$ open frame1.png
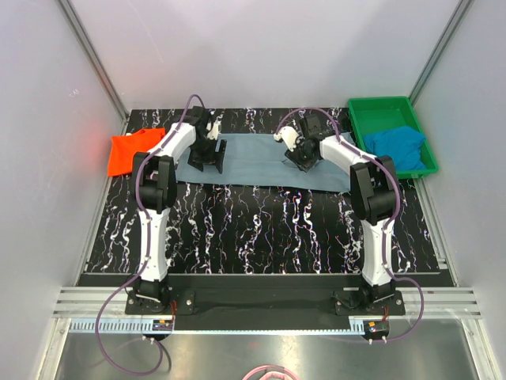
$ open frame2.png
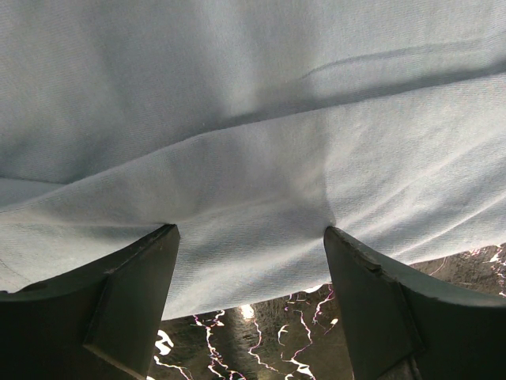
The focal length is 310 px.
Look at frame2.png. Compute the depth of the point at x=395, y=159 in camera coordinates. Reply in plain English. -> 13.7 cm.
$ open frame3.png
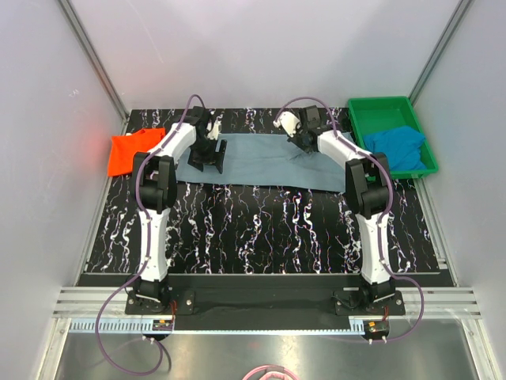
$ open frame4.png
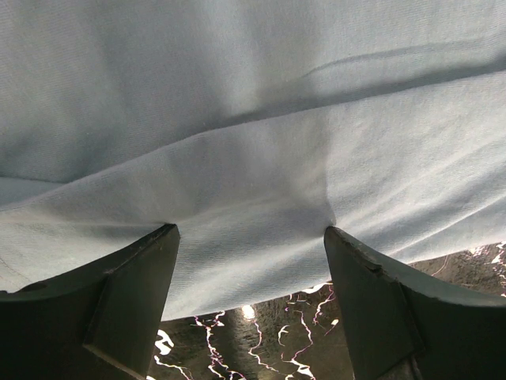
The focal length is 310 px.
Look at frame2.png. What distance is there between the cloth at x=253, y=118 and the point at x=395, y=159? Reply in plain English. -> The distance is about 6.6 cm.
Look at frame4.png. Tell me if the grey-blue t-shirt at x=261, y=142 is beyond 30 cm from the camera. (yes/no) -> No.
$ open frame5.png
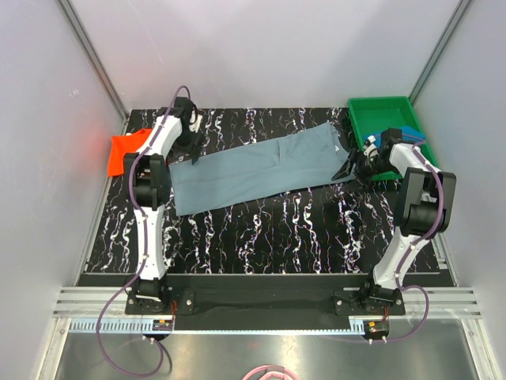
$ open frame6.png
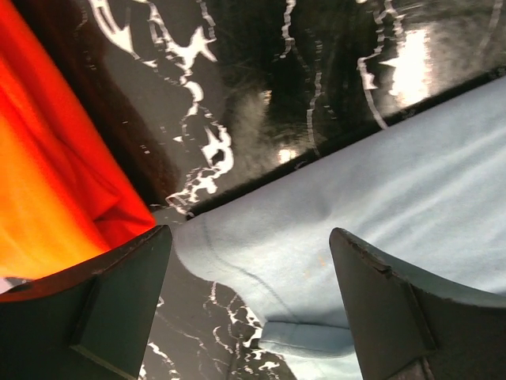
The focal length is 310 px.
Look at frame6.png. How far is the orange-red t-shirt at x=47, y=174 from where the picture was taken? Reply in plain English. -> About 14.2 cm.
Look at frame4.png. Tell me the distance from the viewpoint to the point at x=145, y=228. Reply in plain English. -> That's 14.1 cm.
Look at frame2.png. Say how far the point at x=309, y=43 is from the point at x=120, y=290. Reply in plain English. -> It comes to 10.2 cm.
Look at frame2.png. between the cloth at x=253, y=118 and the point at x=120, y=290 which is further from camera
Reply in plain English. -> I think the cloth at x=253, y=118.
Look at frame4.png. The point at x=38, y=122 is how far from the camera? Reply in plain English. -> Estimated at 11.3 cm.
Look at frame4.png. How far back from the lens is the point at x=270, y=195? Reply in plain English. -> It's about 14.0 cm away.
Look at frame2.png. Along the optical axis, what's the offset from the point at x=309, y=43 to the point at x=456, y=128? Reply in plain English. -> Just about 2.3 cm.
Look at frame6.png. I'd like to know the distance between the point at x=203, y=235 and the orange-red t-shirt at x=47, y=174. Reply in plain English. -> Close to 8.4 cm.
